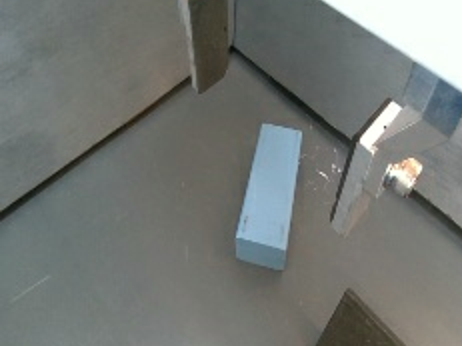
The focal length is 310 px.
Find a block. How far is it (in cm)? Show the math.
Location: (267, 195)
Edge pixels: (246, 193), (293, 199)
Size in the image = sqrt((293 - 246)**2 + (199 - 193)**2) = 47 px
Actual size ~ 3.9 cm
Depth = focal length * actual size / size in the image = 310 * 3.9 / 47 = 25.7 cm
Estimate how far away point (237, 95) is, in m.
0.359
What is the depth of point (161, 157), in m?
0.314
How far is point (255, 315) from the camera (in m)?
0.240
